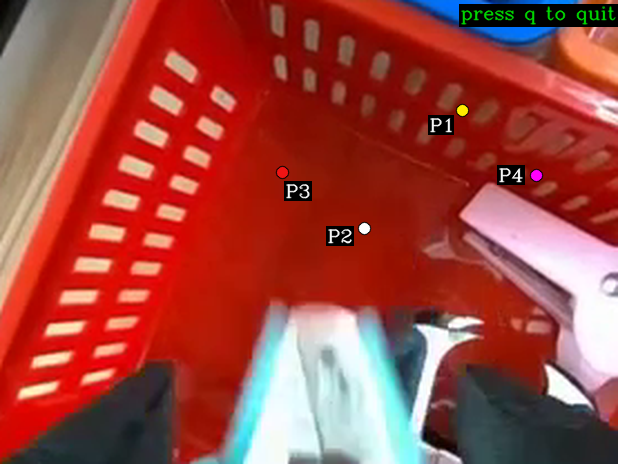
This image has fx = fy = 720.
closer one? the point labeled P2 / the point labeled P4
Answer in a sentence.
The nearer one is the point labeled P4.
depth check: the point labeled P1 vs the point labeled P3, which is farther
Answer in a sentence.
The farther one is the point labeled P3.
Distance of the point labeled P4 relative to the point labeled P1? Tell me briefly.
1.0 inches
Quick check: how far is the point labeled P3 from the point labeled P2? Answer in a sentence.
They're about 0.9 inches apart.
